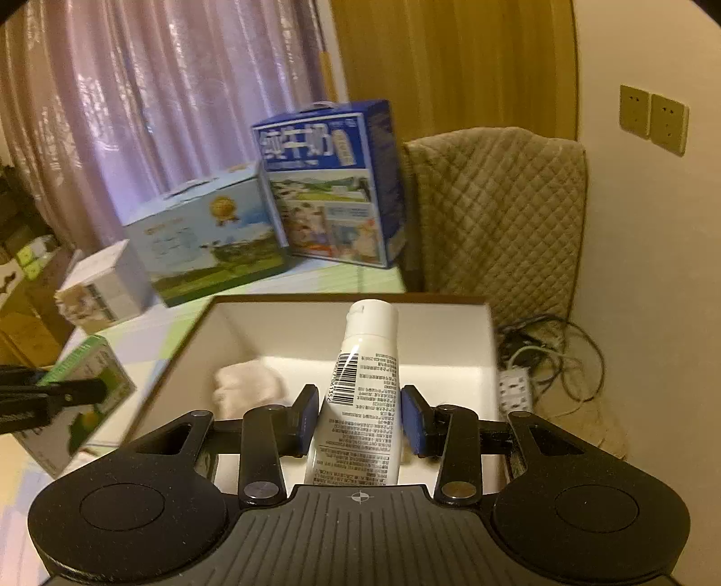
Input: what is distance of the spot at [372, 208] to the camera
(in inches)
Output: 20.4 in
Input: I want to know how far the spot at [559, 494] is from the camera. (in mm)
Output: 50 mm
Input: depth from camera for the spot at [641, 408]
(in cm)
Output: 50.9 cm
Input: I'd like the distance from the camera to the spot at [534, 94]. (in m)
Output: 0.518 m
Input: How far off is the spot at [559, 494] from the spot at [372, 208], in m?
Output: 0.509 m
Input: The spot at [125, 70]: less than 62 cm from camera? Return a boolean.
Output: false
